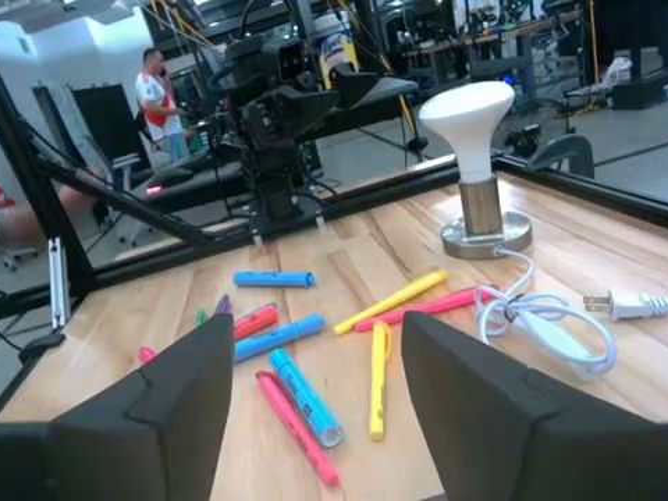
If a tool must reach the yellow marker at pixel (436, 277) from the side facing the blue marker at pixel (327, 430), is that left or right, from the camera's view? left
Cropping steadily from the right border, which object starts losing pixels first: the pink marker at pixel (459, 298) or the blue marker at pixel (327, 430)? the pink marker
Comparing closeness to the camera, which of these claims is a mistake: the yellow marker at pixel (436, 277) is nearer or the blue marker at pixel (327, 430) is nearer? the yellow marker is nearer
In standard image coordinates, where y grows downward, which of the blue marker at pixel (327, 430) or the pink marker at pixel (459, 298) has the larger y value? the blue marker
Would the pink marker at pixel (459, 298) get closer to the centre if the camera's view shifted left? no
